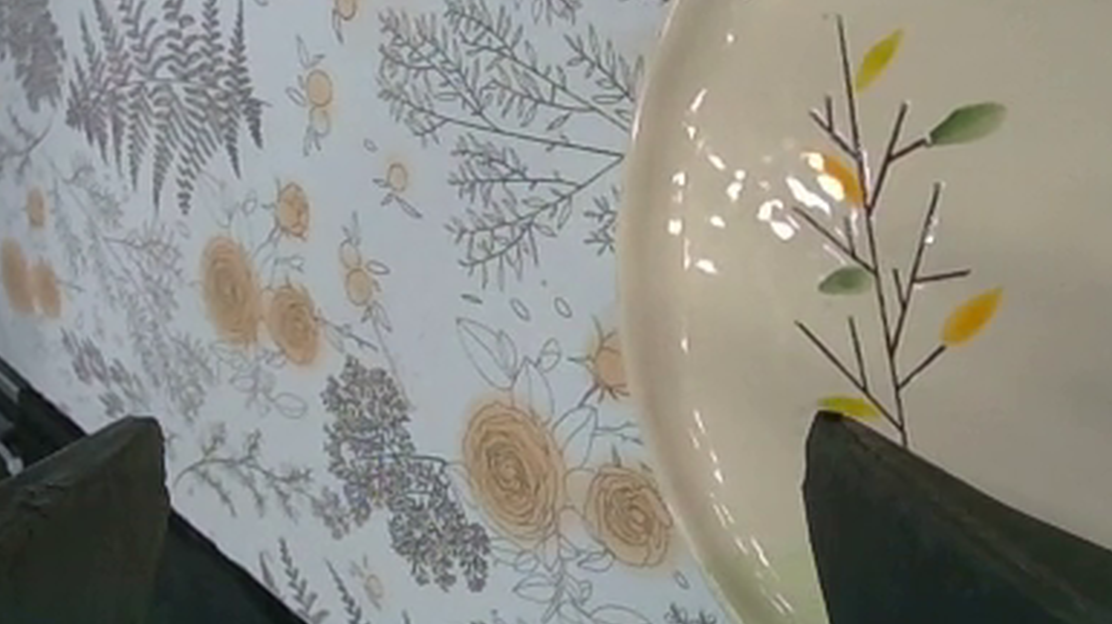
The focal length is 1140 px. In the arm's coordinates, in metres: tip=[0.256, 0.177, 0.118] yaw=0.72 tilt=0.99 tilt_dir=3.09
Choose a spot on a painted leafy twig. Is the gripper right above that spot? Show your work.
Painted leafy twig: pixel (856, 166)
Spot straight below the gripper: (867, 313)
Error right in the image ~ -0.005 m
Error up in the image ~ 0.027 m
Image right, in the arm's axes = (cos(yaw), sin(yaw)) = (cos(0.72), sin(0.72)) = (0.752, 0.659)
Image up, in the arm's axes = (-sin(yaw), cos(yaw)) = (-0.659, 0.752)
Move = error right * image right + error up * image up = -0.005 * (0.752, 0.659) + 0.027 * (-0.659, 0.752) = (-0.022, 0.017) m
Target = tip + move = (0.256, 0.177) + (-0.022, 0.017) = (0.234, 0.194) m
Length of the move = sqrt((-0.022)**2 + 0.017**2) = 0.028 m
Lined up (within 0.02 m)? 0.028 >= 0.02, so no
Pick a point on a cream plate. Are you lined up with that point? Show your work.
Cream plate: pixel (1023, 160)
Spot straight below the gripper: (867, 313)
Error right in the image ~ 0.026 m
Error up in the image ~ 0.031 m
Image right, in the arm's axes = (cos(yaw), sin(yaw)) = (cos(0.72), sin(0.72)) = (0.752, 0.659)
Image up, in the arm's axes = (-sin(yaw), cos(yaw)) = (-0.659, 0.752)
Move = error right * image right + error up * image up = 0.026 * (0.752, 0.659) + 0.031 * (-0.659, 0.752) = (-0.001, 0.040) m
Target = tip + move = (0.256, 0.177) + (-0.001, 0.040) = (0.255, 0.217) m
Length of the move = sqrt((-0.001)**2 + 0.040**2) = 0.040 m
Lined up (within 0.02 m)? 0.040 >= 0.02, so no
